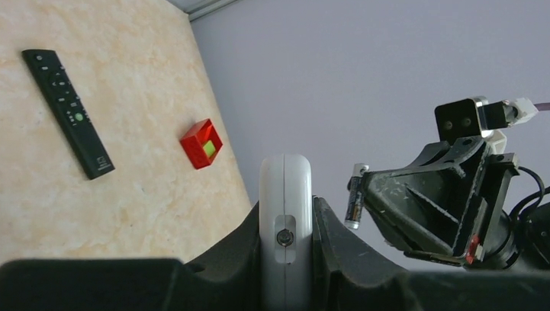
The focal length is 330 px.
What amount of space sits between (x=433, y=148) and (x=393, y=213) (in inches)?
4.06

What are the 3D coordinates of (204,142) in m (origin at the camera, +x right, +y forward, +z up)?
(-0.138, 0.664, 0.026)

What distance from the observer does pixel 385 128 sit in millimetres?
795

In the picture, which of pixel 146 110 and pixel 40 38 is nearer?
pixel 40 38

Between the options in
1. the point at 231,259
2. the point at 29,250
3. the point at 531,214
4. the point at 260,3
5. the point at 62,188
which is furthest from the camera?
the point at 260,3

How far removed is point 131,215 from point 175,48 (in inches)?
16.48

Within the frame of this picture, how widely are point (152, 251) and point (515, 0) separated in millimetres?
888

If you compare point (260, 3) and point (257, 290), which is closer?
point (257, 290)

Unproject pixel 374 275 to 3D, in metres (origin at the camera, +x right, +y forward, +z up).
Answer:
(0.024, 0.076, -0.029)

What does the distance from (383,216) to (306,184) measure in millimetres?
132

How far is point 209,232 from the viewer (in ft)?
1.987

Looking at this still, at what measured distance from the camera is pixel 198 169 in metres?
0.643

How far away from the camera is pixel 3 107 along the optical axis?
327 mm

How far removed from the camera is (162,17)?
706mm

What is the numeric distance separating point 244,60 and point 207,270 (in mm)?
844

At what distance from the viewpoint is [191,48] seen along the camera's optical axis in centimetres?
80.5

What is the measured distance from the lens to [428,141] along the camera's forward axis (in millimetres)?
771

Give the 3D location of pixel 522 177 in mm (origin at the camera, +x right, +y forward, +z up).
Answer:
(576, 726, -52)

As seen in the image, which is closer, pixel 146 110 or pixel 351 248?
pixel 351 248

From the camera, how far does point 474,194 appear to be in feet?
0.758

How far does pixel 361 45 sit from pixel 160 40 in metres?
0.457

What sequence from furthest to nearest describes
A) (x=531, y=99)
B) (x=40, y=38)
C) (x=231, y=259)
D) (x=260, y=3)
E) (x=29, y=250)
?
(x=260, y=3) → (x=531, y=99) → (x=40, y=38) → (x=29, y=250) → (x=231, y=259)

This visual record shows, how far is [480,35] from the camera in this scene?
0.730 m
